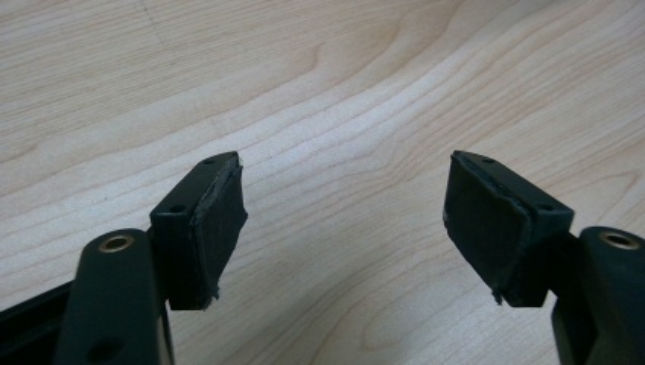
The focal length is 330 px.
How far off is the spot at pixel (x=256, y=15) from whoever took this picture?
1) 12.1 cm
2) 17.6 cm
2
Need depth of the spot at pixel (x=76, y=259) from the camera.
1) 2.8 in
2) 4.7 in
2
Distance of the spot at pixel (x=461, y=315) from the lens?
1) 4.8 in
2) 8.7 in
1
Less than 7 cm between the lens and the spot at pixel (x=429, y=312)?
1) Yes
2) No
2
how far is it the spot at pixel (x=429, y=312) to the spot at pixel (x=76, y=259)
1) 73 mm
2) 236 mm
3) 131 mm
3
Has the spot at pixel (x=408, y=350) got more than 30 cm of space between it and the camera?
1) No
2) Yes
1
